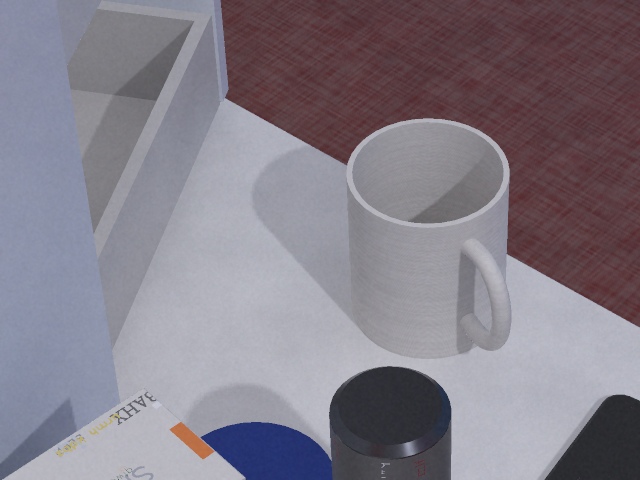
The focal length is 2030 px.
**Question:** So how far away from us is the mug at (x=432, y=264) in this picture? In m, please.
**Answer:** 1.030

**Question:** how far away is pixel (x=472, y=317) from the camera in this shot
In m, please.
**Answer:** 1.061

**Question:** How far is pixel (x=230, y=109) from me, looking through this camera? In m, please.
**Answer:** 1.233

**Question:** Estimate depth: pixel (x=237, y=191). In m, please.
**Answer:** 1.180

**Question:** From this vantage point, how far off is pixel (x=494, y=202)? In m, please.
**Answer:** 1.024

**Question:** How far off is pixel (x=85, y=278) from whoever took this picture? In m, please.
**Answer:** 0.948

